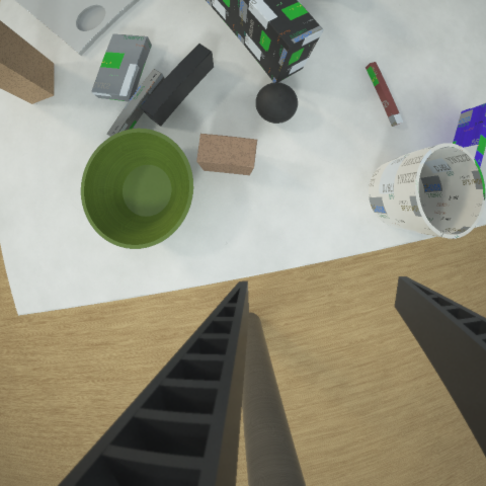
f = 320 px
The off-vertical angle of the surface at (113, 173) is 34 degrees.
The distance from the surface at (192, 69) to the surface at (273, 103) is 8 centimetres.
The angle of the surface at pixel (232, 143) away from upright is 89 degrees.
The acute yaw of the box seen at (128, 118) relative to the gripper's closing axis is 55 degrees.
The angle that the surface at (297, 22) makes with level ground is 0 degrees.
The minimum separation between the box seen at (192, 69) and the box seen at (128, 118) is 1 centimetre.
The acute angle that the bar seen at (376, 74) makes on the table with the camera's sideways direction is 67 degrees.
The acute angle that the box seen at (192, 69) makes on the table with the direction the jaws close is 50 degrees.
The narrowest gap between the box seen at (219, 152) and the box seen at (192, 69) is 5 centimetres.
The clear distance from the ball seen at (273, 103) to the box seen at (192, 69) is 6 centimetres.
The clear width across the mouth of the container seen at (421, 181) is 7 centimetres.
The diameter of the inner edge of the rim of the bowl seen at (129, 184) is 9 centimetres.
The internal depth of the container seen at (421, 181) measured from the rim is 9 centimetres.
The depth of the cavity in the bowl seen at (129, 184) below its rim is 4 centimetres.
